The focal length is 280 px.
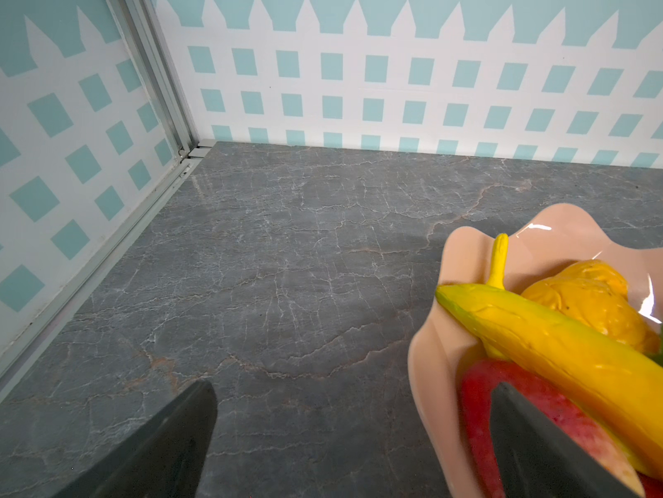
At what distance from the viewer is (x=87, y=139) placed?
32.1 cm

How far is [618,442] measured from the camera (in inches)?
4.26

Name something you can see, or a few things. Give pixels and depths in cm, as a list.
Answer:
- red strawberry (475, 388): 14.0 cm
- banana (593, 366): 11.4 cm

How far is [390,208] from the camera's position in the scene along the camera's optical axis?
0.31m

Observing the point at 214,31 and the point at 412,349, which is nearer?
the point at 412,349

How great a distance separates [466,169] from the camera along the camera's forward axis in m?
0.36

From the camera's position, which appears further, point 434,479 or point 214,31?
point 214,31

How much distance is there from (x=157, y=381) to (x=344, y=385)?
0.412ft

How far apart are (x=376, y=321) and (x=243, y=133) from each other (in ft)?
1.21

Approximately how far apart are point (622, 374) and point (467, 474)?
0.08 m

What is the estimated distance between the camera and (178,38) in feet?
1.22

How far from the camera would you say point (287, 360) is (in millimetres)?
203

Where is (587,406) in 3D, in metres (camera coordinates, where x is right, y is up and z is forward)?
(0.112, -0.064, 0.116)

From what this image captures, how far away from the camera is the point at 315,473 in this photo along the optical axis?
0.524 feet

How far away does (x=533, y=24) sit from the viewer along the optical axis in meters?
0.31

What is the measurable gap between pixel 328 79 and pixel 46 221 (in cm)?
34.8

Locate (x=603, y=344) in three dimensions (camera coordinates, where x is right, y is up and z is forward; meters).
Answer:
(0.120, -0.039, 0.116)

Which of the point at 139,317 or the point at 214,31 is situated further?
the point at 214,31
